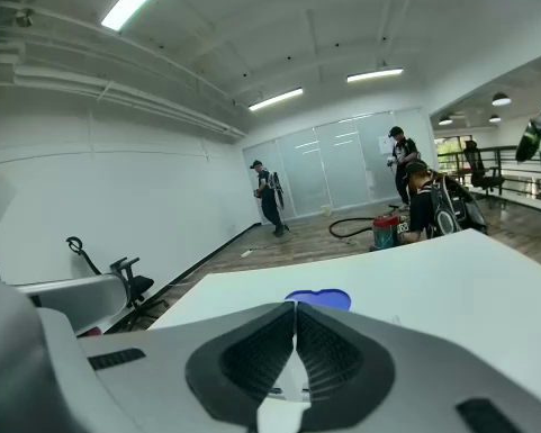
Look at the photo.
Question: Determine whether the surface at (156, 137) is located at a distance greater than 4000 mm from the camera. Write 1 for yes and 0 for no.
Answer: 0

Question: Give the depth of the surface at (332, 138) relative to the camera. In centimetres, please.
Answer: 402.6 cm

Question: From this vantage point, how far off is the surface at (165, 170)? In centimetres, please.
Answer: 282.3 cm

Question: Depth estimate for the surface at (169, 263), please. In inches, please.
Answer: 100.3 in

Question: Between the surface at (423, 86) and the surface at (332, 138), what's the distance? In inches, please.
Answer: 118.6 in

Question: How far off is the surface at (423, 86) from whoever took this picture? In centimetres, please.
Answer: 272.4 cm

